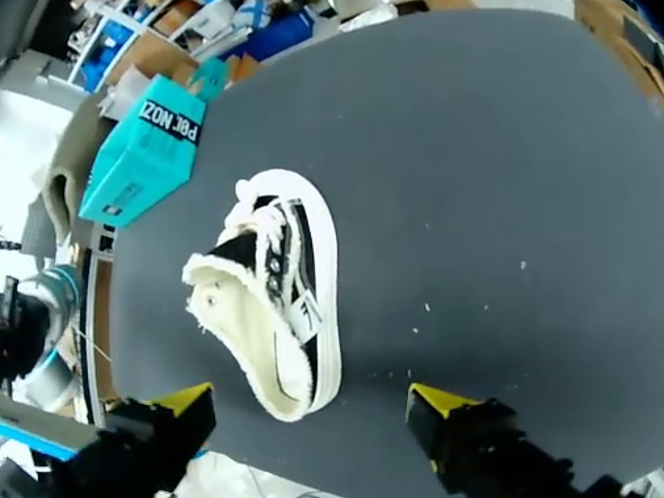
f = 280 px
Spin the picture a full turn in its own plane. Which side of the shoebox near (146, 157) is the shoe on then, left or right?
right

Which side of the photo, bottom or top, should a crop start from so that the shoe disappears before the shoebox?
bottom

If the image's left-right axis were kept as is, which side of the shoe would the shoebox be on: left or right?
left

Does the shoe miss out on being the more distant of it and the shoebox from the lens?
yes

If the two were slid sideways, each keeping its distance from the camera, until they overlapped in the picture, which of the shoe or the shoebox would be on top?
the shoe

